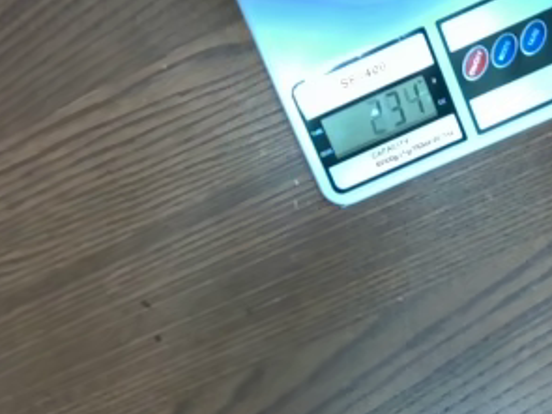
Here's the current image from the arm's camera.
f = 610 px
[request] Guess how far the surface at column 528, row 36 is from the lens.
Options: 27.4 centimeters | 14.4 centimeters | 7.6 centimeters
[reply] 27.4 centimeters
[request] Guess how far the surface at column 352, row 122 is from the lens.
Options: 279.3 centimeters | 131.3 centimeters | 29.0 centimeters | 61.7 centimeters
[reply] 29.0 centimeters
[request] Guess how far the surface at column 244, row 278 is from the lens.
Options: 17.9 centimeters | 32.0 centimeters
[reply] 32.0 centimeters
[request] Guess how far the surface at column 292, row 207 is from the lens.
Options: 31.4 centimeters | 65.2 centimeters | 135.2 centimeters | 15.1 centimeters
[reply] 31.4 centimeters
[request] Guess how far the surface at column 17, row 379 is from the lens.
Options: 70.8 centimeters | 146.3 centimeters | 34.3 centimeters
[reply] 34.3 centimeters
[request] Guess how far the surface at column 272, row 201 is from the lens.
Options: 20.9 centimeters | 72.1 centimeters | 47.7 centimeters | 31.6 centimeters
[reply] 31.6 centimeters
